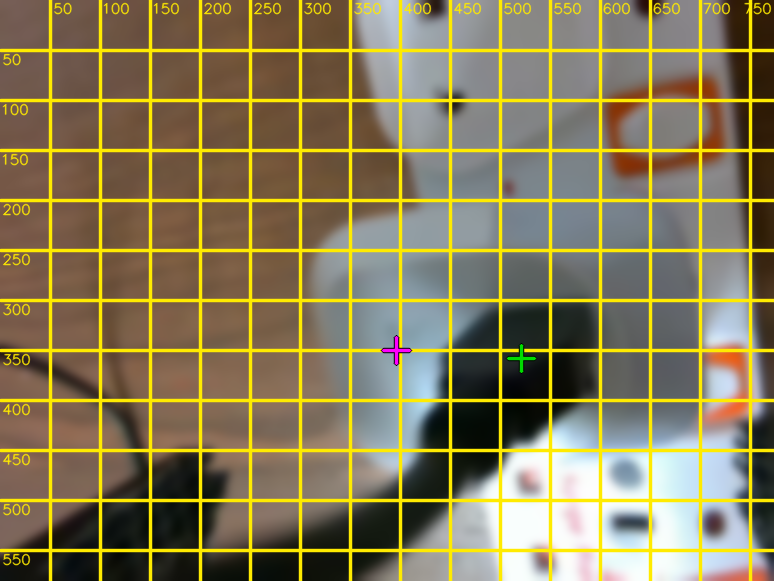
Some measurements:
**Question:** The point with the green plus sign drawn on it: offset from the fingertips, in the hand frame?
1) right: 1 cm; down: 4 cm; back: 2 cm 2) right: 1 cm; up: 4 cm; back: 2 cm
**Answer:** 2)

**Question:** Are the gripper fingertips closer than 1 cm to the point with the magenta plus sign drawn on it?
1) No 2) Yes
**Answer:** 1)

